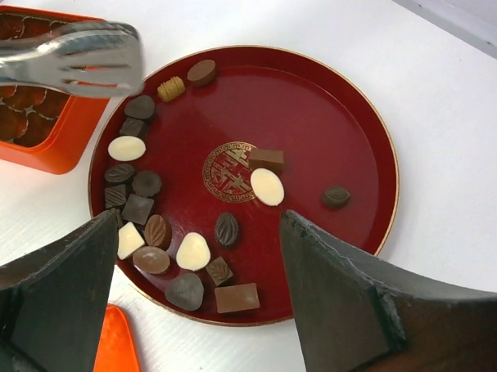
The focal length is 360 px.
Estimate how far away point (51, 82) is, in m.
0.228
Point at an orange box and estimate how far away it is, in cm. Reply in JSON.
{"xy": [51, 157], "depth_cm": 37.1}
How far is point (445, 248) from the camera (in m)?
0.314
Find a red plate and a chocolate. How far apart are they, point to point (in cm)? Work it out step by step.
Red plate: pixel (278, 104), depth ≈ 39.8 cm
Chocolate: pixel (235, 298), depth ≈ 30.3 cm
Offset in the image plane ≈ 19.5 cm
Depth offset = 39.8 - 30.3 = 9.5 cm
Distance = sqrt(offset in the image plane^2 + depth offset^2) = sqrt(19.5^2 + 9.5^2) = 21.7 cm
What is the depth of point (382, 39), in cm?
41.9
